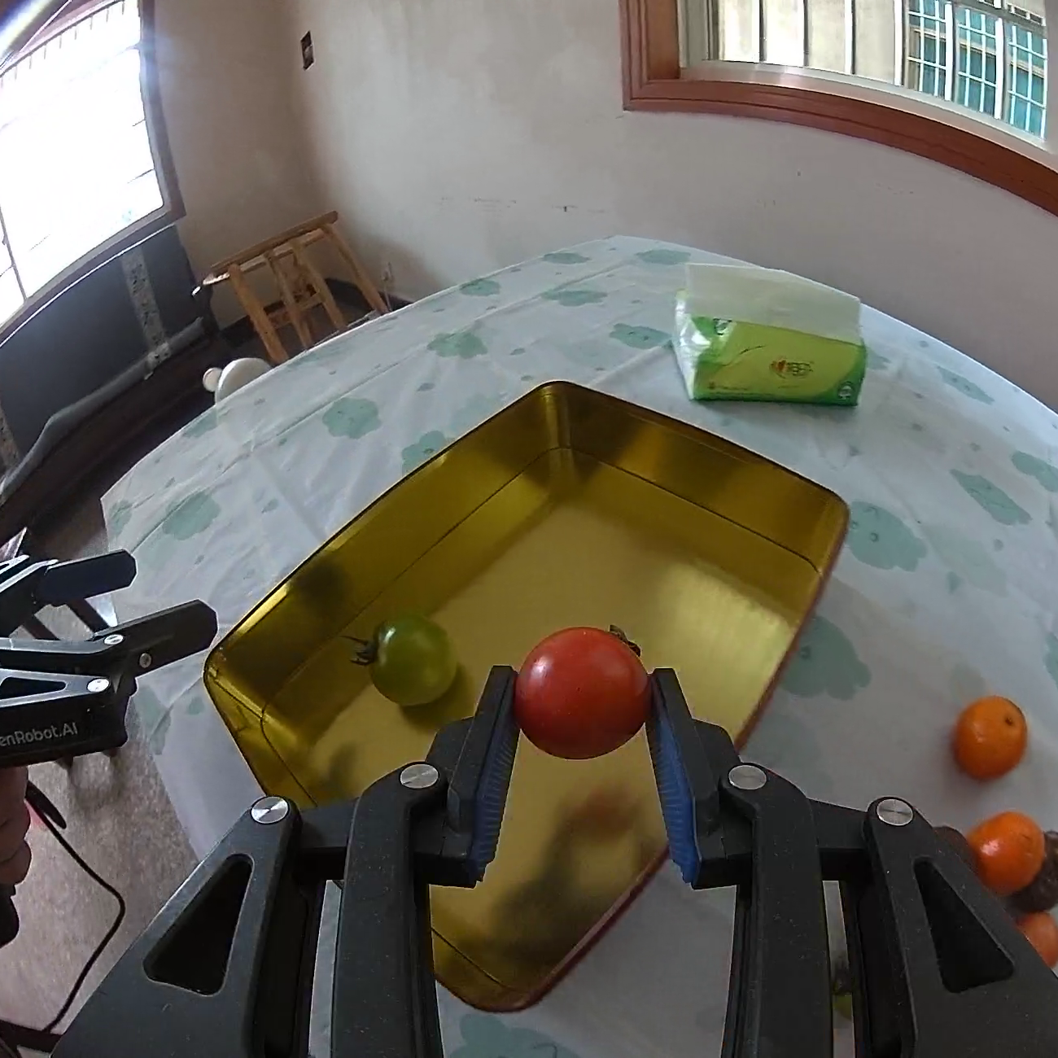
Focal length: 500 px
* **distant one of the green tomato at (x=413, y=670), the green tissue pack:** the green tissue pack
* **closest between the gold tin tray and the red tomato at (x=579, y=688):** the red tomato
